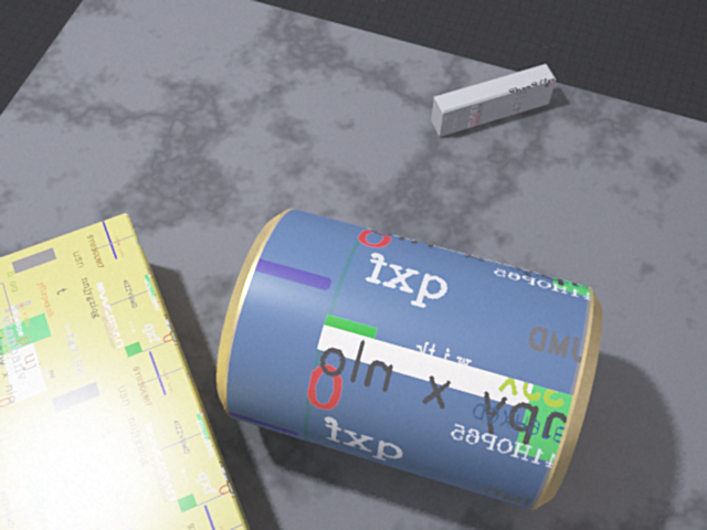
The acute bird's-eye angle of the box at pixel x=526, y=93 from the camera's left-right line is 20°.
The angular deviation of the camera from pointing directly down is 29°.
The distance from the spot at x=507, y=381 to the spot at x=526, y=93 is 0.168 m.
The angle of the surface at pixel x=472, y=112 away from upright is 0°.
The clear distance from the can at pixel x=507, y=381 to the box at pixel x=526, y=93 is 0.083 m.
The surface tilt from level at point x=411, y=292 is 5°.
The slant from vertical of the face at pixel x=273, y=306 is 73°.
